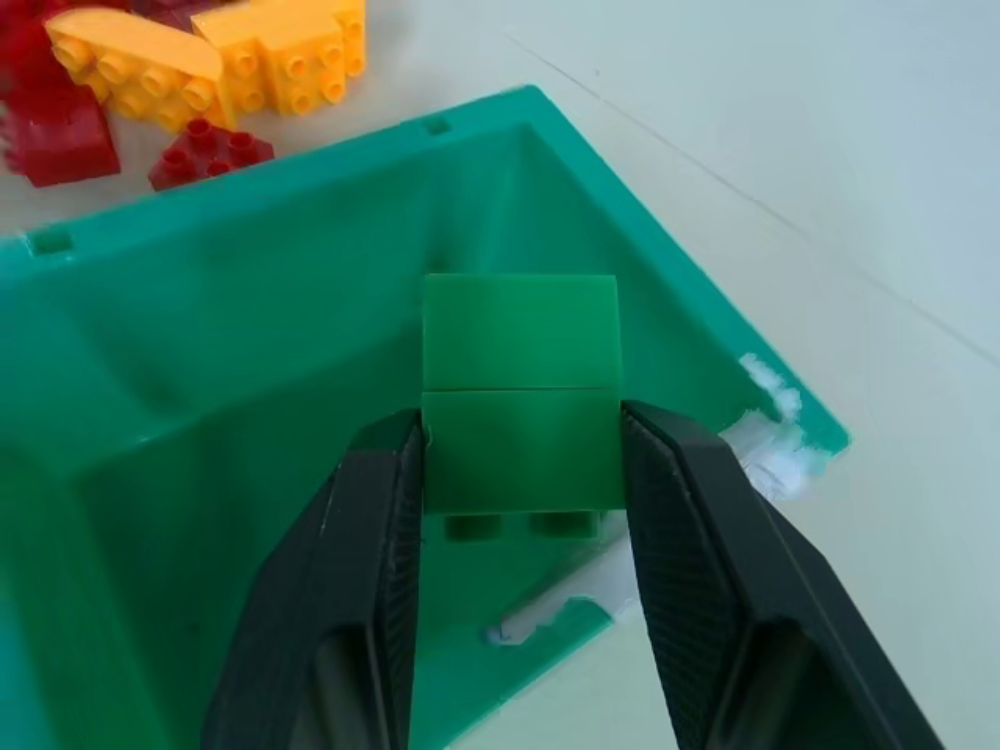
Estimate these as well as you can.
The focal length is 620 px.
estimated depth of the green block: 94 millimeters
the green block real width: 31 millimeters
